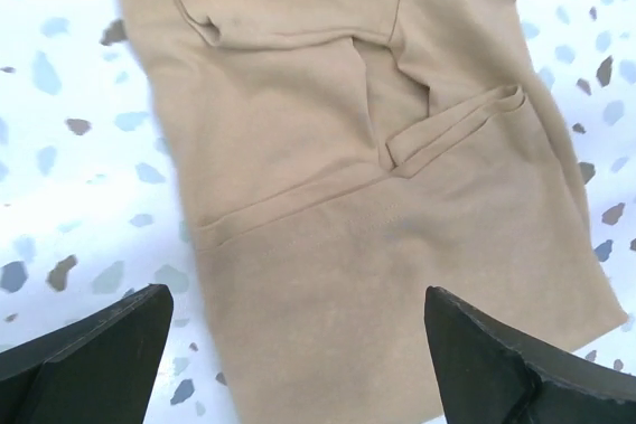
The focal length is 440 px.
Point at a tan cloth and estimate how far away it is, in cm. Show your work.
Pixel: (362, 122)
Edge pixels: (191, 226), (563, 121)
Apparent size = √((563 - 191)² + (226 - 121)²) = 387 px
Actual size ≈ 22.5 cm
Distance = focal length × actual size / apparent size = 440 × 22.5 / 387 = 25.6 cm
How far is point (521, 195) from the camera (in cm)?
26.9
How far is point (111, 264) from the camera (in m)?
0.224
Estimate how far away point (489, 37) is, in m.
0.248
